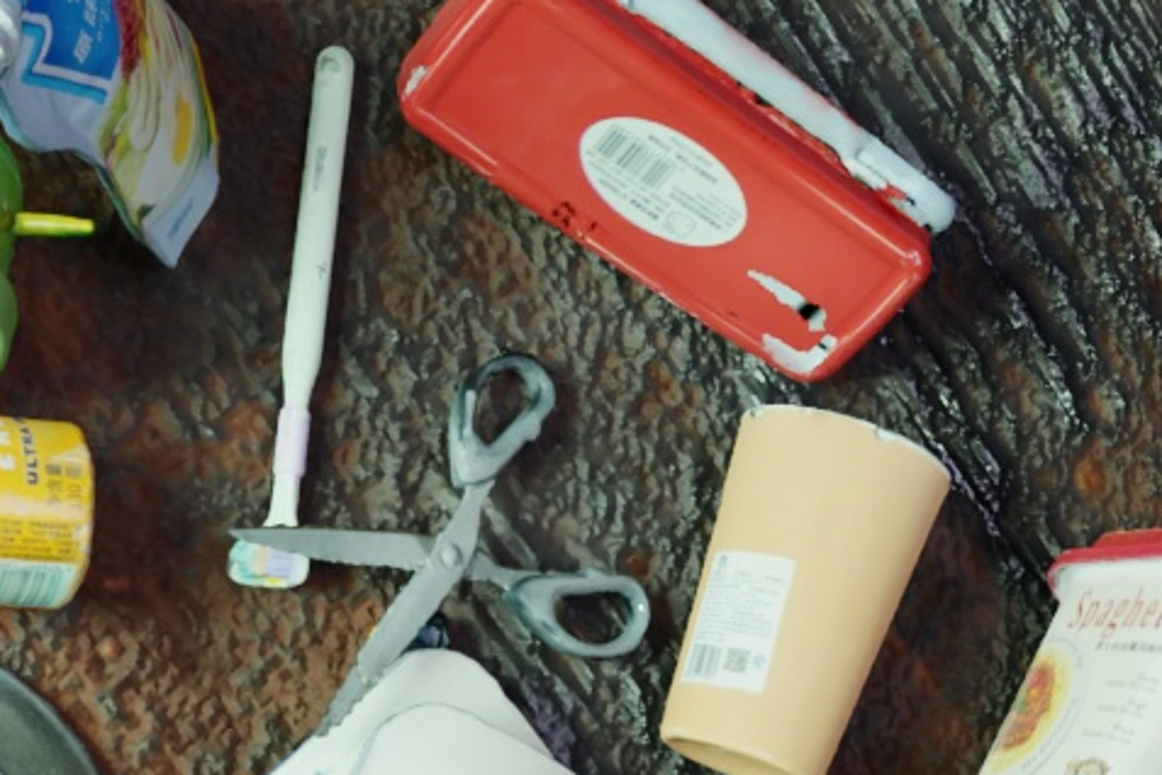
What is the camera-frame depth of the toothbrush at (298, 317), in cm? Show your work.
Edge pixels: (352, 59), (261, 590)
True size across the line of sight ≈ 18.1 cm
Apparent size = √((352 − 261)² + (590 − 59)²) = 539 px
Focal length ≈ 2240 px
Depth = focal length × true size / apparent size = 2240 × 18.1 / 539 = 75.2 cm
